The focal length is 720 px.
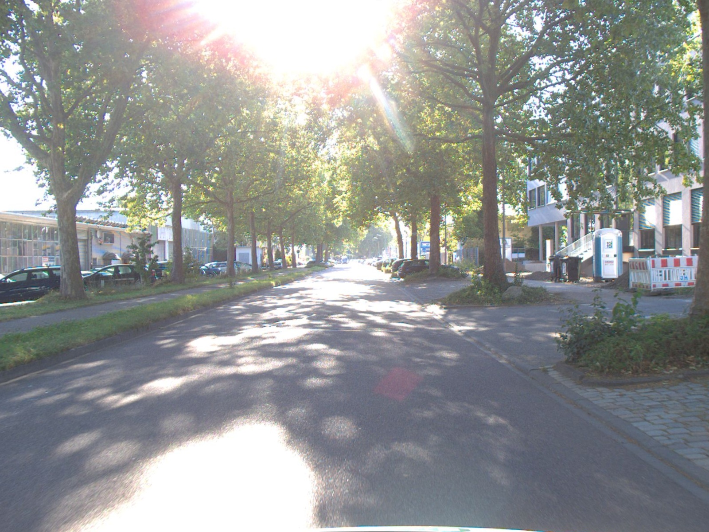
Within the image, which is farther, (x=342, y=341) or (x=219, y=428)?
(x=342, y=341)

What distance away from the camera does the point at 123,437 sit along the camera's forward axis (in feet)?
20.8

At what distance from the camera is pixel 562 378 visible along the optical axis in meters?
9.15

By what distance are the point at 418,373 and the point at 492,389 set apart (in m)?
1.38

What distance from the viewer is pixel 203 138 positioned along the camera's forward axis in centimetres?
3107

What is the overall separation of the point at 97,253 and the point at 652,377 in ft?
216

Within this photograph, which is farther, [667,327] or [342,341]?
[342,341]

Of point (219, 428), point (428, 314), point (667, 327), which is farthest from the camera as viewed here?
point (428, 314)

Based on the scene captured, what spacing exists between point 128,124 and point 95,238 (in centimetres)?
3883

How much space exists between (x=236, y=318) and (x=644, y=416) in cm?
1457

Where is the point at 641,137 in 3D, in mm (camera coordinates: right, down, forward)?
(9261, -3954, 22757)

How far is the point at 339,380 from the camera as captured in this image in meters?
9.09

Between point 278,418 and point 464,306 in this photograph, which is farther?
point 464,306

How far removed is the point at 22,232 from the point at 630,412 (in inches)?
2122

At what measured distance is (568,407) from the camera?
24.9ft

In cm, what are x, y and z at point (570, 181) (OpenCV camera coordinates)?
(841, -311, 2760)

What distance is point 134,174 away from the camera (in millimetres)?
36782

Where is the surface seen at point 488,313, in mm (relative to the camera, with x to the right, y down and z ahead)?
(3800, 1292, 20249)

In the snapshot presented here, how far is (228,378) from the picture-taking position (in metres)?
9.49

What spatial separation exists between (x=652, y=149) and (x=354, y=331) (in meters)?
13.1

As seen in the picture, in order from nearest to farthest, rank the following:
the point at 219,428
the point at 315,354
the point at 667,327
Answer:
the point at 219,428 < the point at 667,327 < the point at 315,354

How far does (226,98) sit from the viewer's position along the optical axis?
22.7 metres

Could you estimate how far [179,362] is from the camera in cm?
1120
